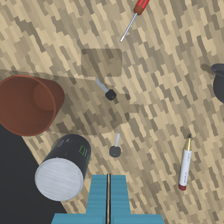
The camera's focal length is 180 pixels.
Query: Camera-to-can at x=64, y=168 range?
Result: Approximately 26.8 centimeters
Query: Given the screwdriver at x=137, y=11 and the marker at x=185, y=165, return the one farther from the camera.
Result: The marker
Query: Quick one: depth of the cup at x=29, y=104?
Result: Approximately 33.5 centimeters
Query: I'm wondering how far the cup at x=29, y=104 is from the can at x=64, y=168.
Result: Approximately 14.3 centimeters
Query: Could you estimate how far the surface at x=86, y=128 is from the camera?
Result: Approximately 36.9 centimeters
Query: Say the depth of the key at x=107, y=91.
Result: Approximately 34.8 centimeters
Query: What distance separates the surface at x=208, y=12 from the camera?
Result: Approximately 31.8 centimeters
